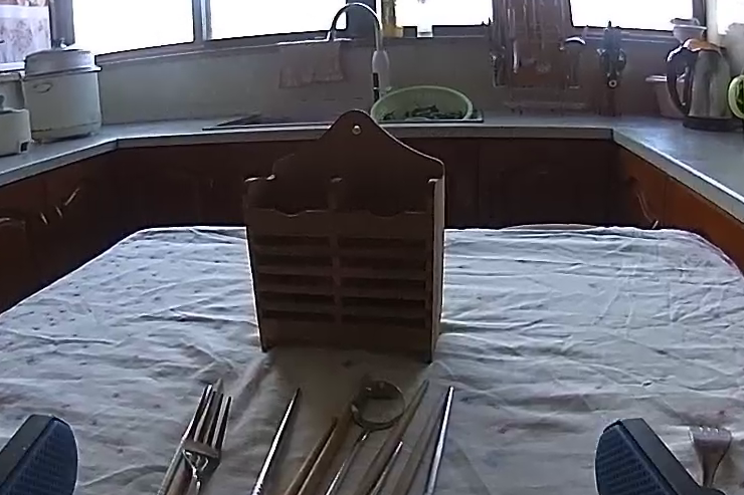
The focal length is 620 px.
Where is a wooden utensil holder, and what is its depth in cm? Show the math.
Pixel: (343, 242)
Edges: (338, 349), (349, 112)
Size in the image = sqrt((349 - 338)^2 + (349 - 112)^2) = 237 px
Real size: about 19.4 cm
Depth = focal length * real size / size in the image = 620 * 19.4 / 237 = 50.8 cm
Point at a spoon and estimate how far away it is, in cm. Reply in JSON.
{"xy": [373, 413], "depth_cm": 39.0}
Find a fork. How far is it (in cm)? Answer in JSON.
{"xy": [199, 467], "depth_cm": 34.6}
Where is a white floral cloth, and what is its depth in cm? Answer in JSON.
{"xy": [574, 353], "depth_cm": 45.8}
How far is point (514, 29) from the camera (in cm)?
184.6
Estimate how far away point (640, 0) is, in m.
2.012
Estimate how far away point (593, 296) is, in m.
0.562
